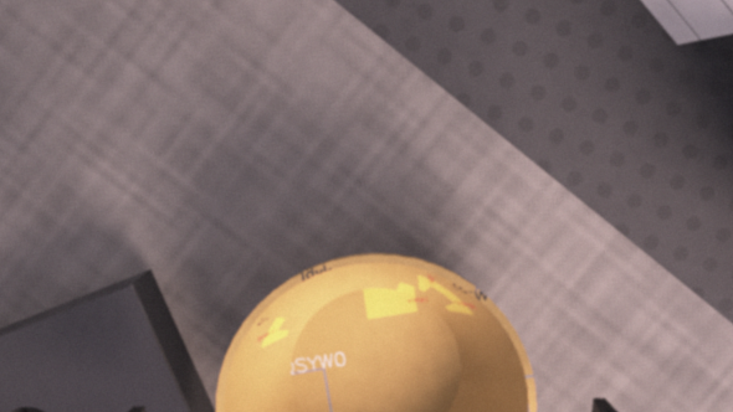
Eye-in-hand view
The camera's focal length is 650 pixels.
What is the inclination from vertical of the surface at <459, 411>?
43°.
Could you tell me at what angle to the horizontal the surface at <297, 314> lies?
50°.
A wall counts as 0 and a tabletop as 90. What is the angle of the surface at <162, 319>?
0°.
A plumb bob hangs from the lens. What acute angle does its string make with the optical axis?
9°.
